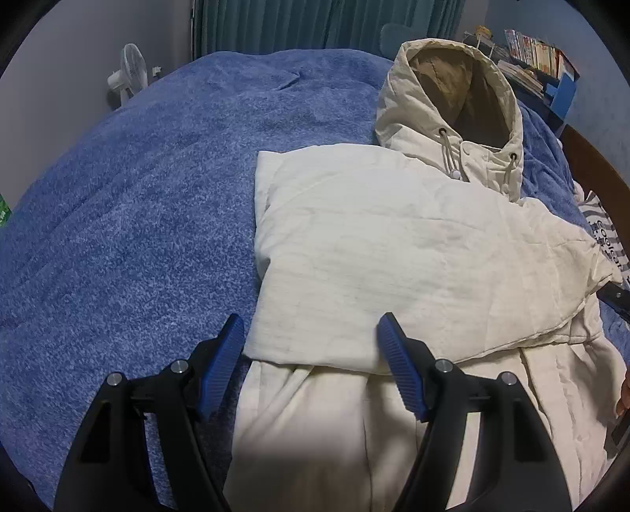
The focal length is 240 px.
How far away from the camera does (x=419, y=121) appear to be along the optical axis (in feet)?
0.957

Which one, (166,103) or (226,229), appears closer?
(226,229)

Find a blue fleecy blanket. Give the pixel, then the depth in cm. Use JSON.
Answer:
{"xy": [129, 204], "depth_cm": 19.5}

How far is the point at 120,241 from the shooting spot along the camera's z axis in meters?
0.167

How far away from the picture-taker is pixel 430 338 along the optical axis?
0.117 m

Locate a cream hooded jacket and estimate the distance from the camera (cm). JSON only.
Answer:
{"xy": [393, 252], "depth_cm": 13.8}

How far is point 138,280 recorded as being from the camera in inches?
5.92

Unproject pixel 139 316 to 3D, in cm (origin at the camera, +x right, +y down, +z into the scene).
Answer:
(-11.7, 3.9, 13.1)

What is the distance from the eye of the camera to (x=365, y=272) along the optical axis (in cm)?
13.2

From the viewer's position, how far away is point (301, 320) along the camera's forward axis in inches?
4.65

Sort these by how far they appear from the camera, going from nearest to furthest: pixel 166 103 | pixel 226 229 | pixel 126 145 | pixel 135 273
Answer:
pixel 135 273 < pixel 226 229 < pixel 126 145 < pixel 166 103

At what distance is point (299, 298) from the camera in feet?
0.406

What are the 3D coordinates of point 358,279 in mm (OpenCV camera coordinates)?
(25, 12, 130)

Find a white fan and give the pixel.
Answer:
[127, 75]

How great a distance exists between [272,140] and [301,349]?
27.7 cm

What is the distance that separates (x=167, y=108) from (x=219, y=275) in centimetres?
41.3

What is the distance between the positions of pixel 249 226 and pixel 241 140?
15.1 centimetres

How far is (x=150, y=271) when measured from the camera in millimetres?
157

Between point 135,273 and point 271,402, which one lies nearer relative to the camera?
point 271,402

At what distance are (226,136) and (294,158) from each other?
0.381ft
